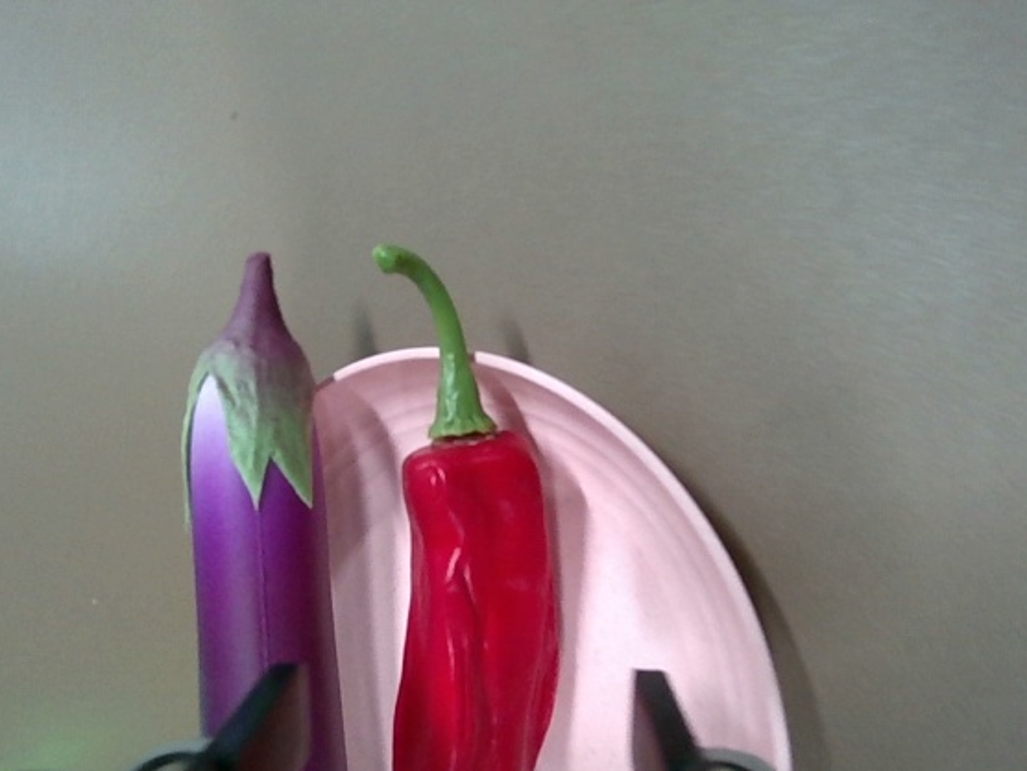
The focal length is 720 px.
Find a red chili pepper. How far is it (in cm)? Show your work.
Position in the image: (475, 629)
Edges: (412, 567), (553, 563)
Span in the image = sqrt((553 - 412)^2 + (567 - 563)^2) = 141 px
Physical span ≈ 3.4 cm
Distance from the camera = focal length * physical span / span in the image = 720 * 3.4 / 141 = 17.4 cm
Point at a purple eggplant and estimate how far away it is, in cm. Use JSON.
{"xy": [257, 555], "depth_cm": 18.5}
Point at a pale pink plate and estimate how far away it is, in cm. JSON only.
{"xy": [654, 592], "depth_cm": 17.7}
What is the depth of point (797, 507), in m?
0.169
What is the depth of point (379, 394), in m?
0.215
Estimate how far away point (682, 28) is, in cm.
18.3
